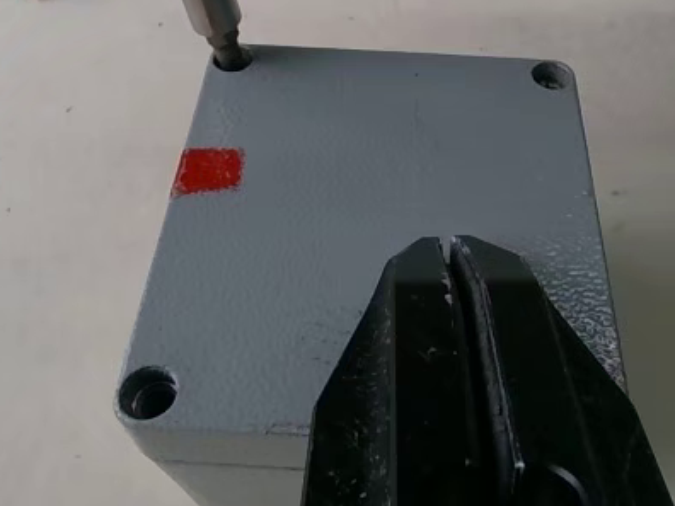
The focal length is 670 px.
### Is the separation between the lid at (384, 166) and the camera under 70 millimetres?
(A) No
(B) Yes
(A) No

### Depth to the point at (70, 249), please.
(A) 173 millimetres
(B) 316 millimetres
(A) 173 millimetres

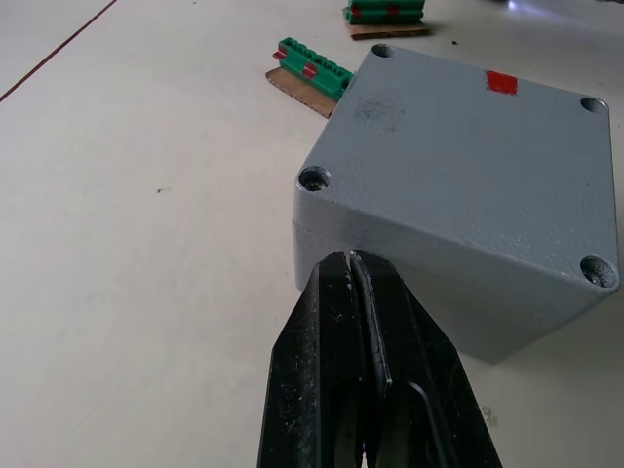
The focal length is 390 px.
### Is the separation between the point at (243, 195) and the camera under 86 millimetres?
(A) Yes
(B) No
(B) No

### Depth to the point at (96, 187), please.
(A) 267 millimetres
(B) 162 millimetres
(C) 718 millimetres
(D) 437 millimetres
(B) 162 millimetres

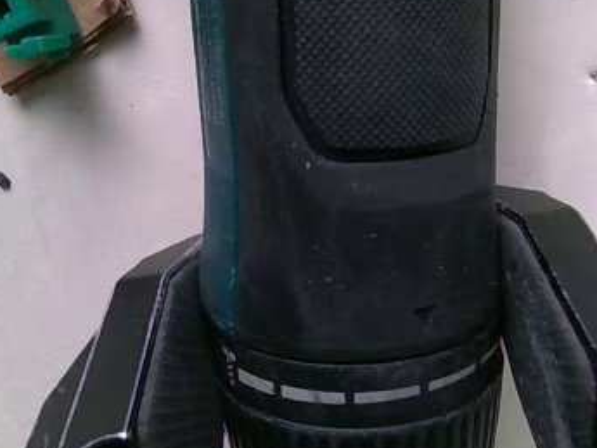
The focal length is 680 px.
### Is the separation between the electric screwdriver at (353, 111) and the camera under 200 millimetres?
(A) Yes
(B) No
(A) Yes

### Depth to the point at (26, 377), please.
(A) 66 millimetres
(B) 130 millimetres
(B) 130 millimetres

